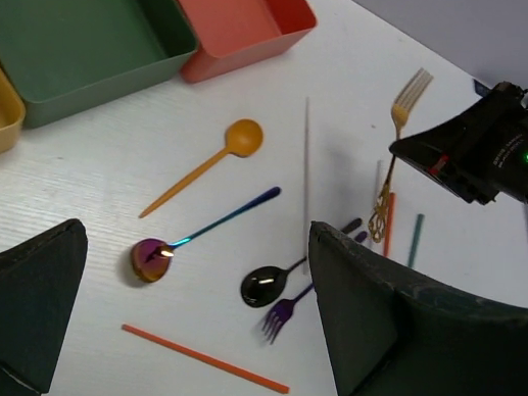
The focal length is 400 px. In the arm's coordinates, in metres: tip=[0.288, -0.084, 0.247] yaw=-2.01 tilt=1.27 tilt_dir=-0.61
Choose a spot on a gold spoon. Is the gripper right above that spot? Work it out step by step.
Gold spoon: pixel (243, 139)
Spot straight below the gripper: (71, 283)
Error right in the image ~ 0.167 m
Error up in the image ~ 0.169 m
Image right, in the arm's axes = (cos(yaw), sin(yaw)) = (cos(-2.01), sin(-2.01)) = (-0.425, -0.905)
Image up, in the arm's axes = (-sin(yaw), cos(yaw)) = (0.905, -0.425)
Move = error right * image right + error up * image up = 0.167 * (-0.425, -0.905) + 0.169 * (0.905, -0.425) = (0.082, -0.223) m
Goal = tip + move = (0.288, -0.084) + (0.082, -0.223) = (0.370, -0.307) m
Length of the move = sqrt(0.082**2 + (-0.223)**2) = 0.238 m
Lined up (within 0.02 m)? 0.238 >= 0.02, so no
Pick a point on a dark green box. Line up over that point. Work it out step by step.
Dark green box: pixel (78, 14)
Spot straight below the gripper: (71, 283)
Error right in the image ~ -0.029 m
Error up in the image ~ 0.268 m
Image right, in the arm's axes = (cos(yaw), sin(yaw)) = (cos(-2.01), sin(-2.01)) = (-0.425, -0.905)
Image up, in the arm's axes = (-sin(yaw), cos(yaw)) = (0.905, -0.425)
Move = error right * image right + error up * image up = -0.029 * (-0.425, -0.905) + 0.268 * (0.905, -0.425) = (0.255, -0.088) m
Goal = tip + move = (0.288, -0.084) + (0.255, -0.088) = (0.543, -0.172) m
Length of the move = sqrt(0.255**2 + (-0.088)**2) = 0.270 m
Lined up before moving (within 0.02 m)? 0.270 >= 0.02, so no
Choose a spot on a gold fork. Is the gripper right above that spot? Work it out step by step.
Gold fork: pixel (414, 89)
Spot straight below the gripper: (71, 283)
Error right in the image ~ 0.323 m
Error up in the image ~ 0.220 m
Image right, in the arm's axes = (cos(yaw), sin(yaw)) = (cos(-2.01), sin(-2.01)) = (-0.425, -0.905)
Image up, in the arm's axes = (-sin(yaw), cos(yaw)) = (0.905, -0.425)
Move = error right * image right + error up * image up = 0.323 * (-0.425, -0.905) + 0.220 * (0.905, -0.425) = (0.062, -0.386) m
Goal = tip + move = (0.288, -0.084) + (0.062, -0.386) = (0.350, -0.470) m
Length of the move = sqrt(0.062**2 + (-0.386)**2) = 0.391 m
Lined up (within 0.02 m)? 0.391 >= 0.02, so no
